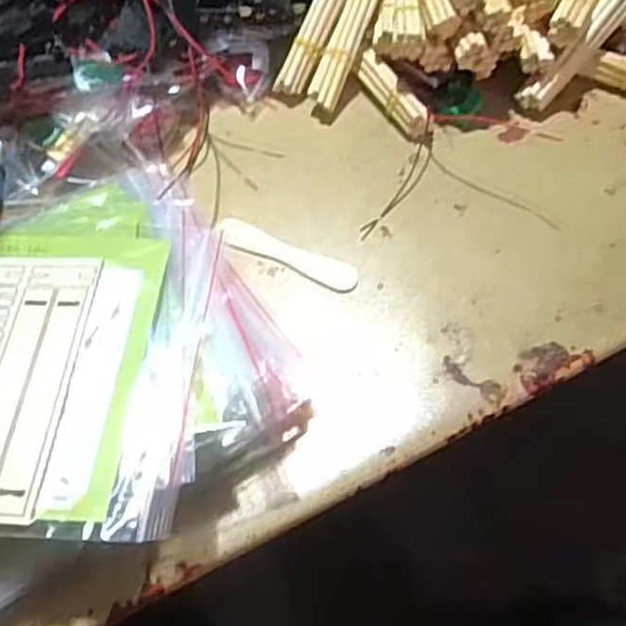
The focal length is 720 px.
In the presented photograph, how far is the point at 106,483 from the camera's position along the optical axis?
0.30 metres

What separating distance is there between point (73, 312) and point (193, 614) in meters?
0.73

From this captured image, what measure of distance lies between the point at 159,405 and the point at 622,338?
0.24 meters

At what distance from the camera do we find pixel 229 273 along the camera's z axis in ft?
1.24

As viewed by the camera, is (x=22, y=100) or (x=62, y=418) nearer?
(x=62, y=418)

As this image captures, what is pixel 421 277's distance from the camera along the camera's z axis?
0.41 m

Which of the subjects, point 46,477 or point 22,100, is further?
point 22,100

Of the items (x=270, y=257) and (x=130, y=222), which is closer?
(x=130, y=222)

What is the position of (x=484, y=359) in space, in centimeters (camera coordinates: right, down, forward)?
(8.9, 2.3, 38.1)

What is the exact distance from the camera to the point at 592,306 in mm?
391

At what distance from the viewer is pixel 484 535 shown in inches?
35.90

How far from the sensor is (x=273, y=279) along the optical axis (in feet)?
1.35

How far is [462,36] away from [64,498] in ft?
1.11

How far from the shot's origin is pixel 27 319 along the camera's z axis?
0.34 metres

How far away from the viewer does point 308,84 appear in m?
0.47

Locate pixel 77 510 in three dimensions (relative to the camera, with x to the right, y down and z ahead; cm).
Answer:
(-9.4, 7.8, 29.1)

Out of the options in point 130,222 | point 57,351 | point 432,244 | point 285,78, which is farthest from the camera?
point 285,78

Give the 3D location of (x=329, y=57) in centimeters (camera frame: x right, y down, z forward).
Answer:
(1.1, -17.0, 46.9)

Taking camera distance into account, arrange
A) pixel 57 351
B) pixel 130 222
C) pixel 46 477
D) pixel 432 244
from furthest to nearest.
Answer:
pixel 432 244 > pixel 130 222 > pixel 57 351 > pixel 46 477

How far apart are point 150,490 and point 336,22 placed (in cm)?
32.7

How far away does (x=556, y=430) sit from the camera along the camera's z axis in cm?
170.1

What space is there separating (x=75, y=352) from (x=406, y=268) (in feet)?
0.61

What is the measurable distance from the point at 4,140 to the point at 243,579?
0.70 m
